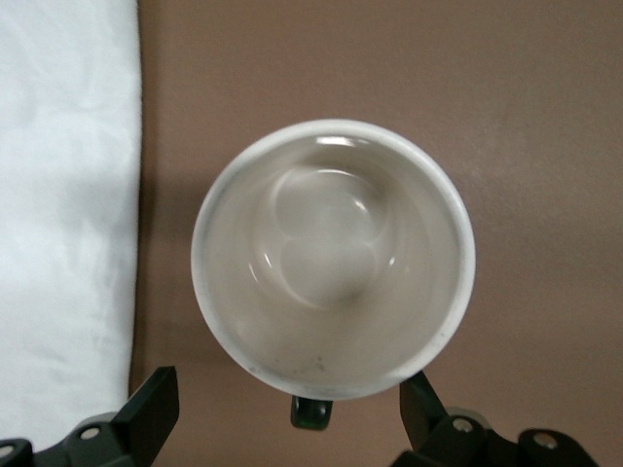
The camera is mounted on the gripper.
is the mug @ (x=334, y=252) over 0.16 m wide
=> no
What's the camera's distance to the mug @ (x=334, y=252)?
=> approx. 198 mm
